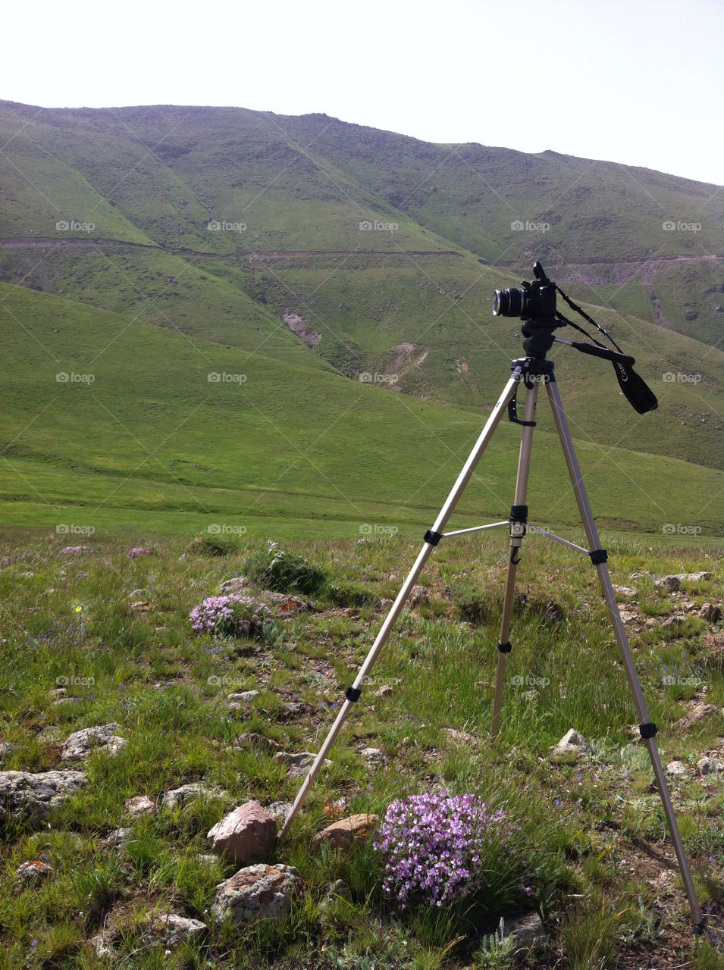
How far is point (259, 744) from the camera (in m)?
4.918
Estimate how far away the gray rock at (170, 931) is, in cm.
310.0
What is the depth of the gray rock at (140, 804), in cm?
392.0
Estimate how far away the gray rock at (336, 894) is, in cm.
340.6
